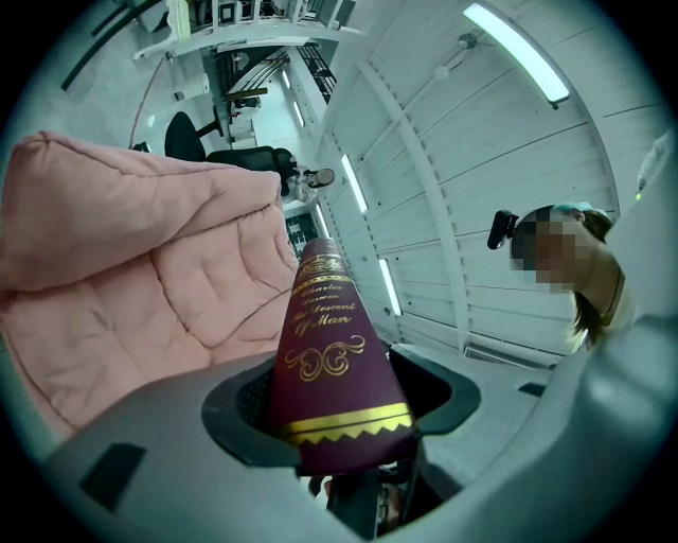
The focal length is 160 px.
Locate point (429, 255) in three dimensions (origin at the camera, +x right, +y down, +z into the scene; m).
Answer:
(1.447, -0.221, 2.420)

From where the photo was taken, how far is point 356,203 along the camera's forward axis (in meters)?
3.74

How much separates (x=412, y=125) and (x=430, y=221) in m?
1.43

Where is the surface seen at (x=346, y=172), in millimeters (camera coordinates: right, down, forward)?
(115, -1913, 2897)

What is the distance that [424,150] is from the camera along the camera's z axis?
1.75m

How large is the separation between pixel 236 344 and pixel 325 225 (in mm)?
5059

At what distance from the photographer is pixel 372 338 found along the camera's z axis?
0.09 meters

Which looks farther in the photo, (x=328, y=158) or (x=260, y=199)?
(x=328, y=158)

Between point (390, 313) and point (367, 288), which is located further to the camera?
point (367, 288)

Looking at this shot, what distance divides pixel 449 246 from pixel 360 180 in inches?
95.46

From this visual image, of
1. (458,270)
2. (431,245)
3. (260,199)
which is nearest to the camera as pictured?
(260,199)

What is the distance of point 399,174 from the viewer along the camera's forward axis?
232.9 centimetres

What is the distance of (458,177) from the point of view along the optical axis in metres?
1.54

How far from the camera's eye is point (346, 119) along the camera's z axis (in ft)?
9.07

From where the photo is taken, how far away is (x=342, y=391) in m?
0.06

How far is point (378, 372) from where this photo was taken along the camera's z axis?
0.07 meters

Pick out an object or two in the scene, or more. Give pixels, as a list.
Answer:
- pink cushion (127,277)

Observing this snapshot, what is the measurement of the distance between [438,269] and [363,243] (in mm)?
2149
